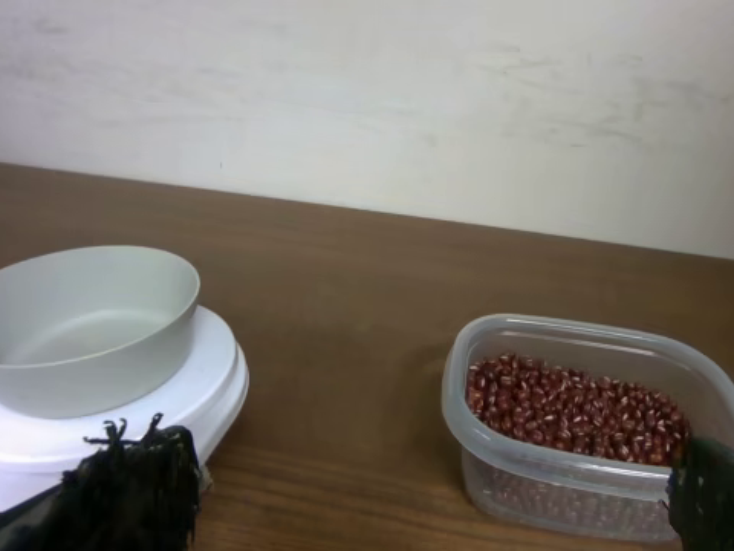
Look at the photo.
If something struck the bowl @ (74, 320) on its right as seen in the photo, would the bowl @ (74, 320) move toward the middle or the edge of the frame?
The edge.

With pixel x increasing to the right, is the scale @ (20, 449)'s x-coordinate minus the image centre's x positive or negative?
Negative.

